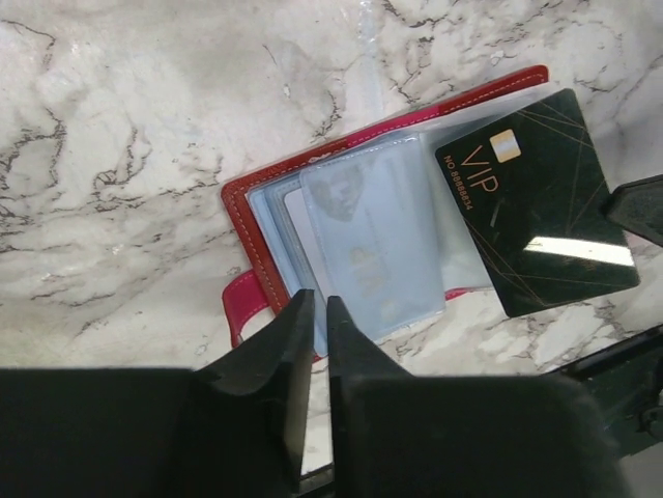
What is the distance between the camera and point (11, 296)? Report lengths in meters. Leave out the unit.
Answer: 0.159
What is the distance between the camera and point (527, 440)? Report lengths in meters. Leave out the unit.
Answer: 0.030
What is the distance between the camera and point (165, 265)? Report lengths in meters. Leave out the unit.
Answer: 0.173
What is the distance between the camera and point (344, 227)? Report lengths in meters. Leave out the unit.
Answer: 0.179
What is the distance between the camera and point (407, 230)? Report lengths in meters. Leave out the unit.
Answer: 0.189
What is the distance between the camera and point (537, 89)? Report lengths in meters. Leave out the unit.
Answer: 0.183
